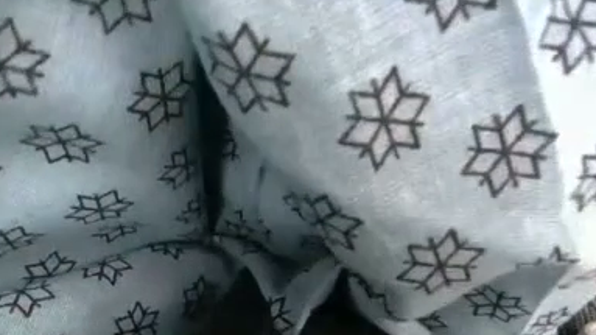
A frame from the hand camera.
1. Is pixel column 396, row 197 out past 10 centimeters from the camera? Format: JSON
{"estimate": false}
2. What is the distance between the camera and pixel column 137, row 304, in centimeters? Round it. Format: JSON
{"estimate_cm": 10}
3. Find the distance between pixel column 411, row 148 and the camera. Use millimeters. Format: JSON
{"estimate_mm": 71}
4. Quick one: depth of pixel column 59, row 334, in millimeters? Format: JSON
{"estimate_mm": 95}
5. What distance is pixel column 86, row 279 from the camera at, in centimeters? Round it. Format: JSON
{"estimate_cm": 10}
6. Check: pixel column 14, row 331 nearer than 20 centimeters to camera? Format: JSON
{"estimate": true}
